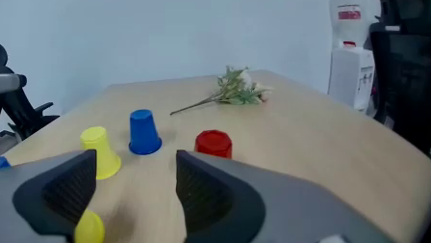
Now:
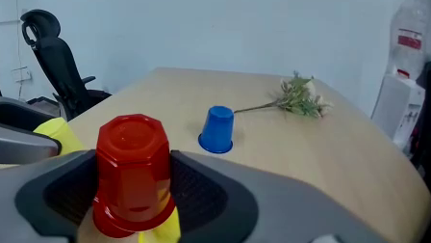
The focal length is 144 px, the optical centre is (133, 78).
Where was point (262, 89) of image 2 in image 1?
[203, 89]
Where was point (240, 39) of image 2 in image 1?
[182, 47]
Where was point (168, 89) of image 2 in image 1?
[114, 103]
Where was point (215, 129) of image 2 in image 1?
[140, 132]
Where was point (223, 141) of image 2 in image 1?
[150, 142]
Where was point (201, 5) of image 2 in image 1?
[142, 22]
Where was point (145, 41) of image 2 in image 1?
[96, 62]
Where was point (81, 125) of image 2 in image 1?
[27, 147]
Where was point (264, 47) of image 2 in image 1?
[205, 51]
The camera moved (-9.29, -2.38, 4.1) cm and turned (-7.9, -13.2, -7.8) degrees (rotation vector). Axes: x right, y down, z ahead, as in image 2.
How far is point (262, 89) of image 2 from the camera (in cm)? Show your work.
In image 1: (203, 89)
Lens distortion: too large to triangulate
Depth by eye ≈ 47.9 cm
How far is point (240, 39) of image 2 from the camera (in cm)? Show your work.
In image 1: (182, 47)
Lens distortion: too large to triangulate
Depth by eye ≈ 73.2 cm
